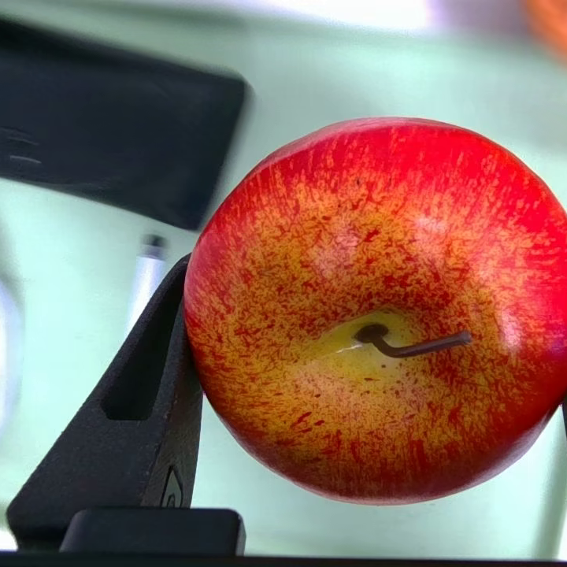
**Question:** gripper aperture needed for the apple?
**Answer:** 6.5 cm.

